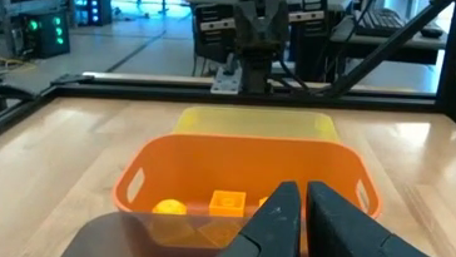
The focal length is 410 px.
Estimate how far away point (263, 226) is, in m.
0.078
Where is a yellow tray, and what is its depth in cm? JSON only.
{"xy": [264, 123], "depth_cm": 52.3}
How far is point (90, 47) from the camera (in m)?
4.435
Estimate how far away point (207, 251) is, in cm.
28.9
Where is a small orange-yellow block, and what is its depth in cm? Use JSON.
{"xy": [228, 201], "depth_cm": 40.1}
